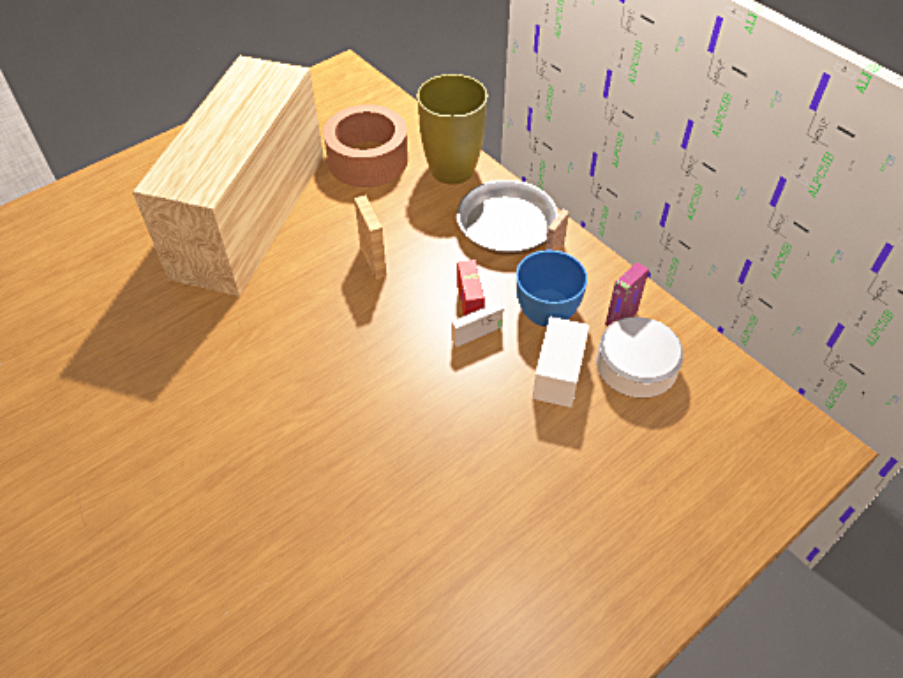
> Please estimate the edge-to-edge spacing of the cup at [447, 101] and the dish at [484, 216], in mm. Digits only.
28
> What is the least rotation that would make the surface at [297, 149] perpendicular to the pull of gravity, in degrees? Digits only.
90
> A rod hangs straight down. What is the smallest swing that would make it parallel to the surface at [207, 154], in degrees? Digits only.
90
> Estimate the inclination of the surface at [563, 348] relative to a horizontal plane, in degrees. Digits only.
0
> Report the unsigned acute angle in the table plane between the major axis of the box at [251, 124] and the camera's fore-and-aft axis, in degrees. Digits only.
17
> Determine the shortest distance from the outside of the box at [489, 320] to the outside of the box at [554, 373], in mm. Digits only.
51
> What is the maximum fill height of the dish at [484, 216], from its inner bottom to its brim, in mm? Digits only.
17
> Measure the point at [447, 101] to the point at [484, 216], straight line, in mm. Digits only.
154
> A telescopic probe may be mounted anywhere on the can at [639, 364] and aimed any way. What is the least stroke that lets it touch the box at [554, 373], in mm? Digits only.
14
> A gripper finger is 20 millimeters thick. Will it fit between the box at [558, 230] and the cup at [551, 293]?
yes
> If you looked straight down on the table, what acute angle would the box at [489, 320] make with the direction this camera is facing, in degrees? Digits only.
62
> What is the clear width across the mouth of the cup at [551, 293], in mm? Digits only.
72
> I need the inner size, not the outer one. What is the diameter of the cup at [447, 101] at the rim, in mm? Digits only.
80
